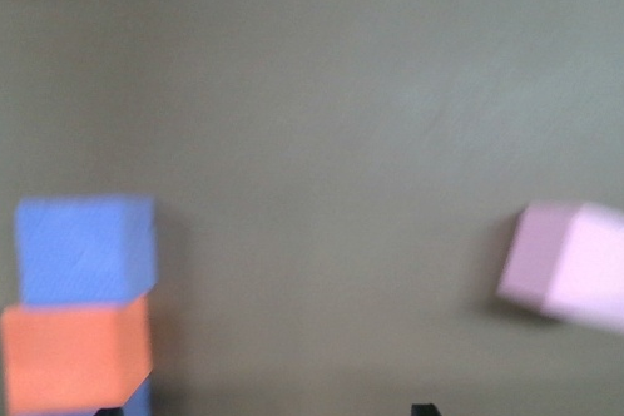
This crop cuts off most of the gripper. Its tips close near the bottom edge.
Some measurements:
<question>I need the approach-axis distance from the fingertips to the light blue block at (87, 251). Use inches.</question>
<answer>4.0 inches</answer>
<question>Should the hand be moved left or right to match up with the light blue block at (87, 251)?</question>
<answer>left</answer>
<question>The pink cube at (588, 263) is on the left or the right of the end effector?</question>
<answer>right</answer>
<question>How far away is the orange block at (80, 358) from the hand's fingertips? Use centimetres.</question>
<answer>14.8 centimetres</answer>
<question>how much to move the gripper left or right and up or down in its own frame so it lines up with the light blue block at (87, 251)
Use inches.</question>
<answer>4.1 inches left, then 1.6 inches up</answer>
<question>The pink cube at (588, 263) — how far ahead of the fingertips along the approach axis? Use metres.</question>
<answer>0.111 metres</answer>
